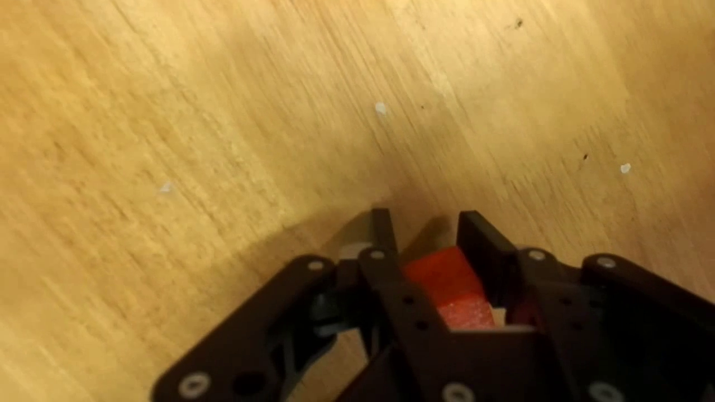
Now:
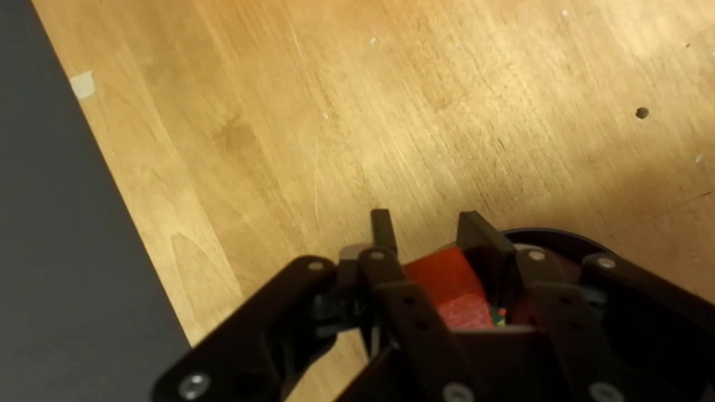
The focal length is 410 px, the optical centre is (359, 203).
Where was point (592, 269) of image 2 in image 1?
on the gripper
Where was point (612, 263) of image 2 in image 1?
on the gripper
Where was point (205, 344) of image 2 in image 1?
on the gripper
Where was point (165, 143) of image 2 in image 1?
out of view
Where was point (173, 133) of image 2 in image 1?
out of view
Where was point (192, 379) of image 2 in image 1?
on the gripper
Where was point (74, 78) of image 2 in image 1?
out of view
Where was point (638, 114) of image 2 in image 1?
hidden
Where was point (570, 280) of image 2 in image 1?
on the gripper
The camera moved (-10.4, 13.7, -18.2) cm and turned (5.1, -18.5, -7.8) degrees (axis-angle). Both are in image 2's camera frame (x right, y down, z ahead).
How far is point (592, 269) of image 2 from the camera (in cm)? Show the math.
Match in image 1: it moves with the camera, so can't triangulate
Depth ≈ 11.8 cm
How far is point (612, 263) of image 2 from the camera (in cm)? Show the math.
Match in image 1: it moves with the camera, so can't triangulate
Depth ≈ 12.1 cm
